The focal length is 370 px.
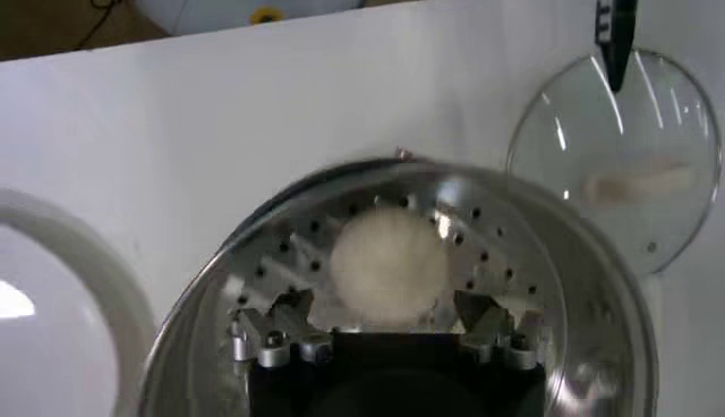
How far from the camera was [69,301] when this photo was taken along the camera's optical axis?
1.147 feet

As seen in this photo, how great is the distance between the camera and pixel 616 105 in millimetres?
426

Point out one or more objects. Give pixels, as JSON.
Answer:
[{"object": "baozi", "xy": [387, 263]}]

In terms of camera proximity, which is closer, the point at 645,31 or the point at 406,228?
the point at 406,228

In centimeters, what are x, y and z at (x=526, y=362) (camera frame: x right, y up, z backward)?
(6.2, -5.9, -14.4)

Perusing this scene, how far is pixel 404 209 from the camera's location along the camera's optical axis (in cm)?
25.6

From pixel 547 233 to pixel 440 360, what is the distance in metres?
0.16

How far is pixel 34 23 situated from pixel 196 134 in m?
0.97

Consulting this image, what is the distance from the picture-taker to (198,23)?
77.9 cm

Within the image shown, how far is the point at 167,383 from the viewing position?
19.0cm

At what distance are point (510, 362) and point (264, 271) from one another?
0.16m

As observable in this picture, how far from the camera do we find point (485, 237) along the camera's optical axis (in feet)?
0.89

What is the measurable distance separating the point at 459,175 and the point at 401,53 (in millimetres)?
244

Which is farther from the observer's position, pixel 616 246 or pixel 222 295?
pixel 616 246

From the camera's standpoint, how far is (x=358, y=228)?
0.25 metres

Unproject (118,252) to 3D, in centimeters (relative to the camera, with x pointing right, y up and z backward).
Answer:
(-24.6, -4.2, -36.5)

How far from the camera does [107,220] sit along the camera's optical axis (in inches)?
14.12

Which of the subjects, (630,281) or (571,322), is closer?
(630,281)
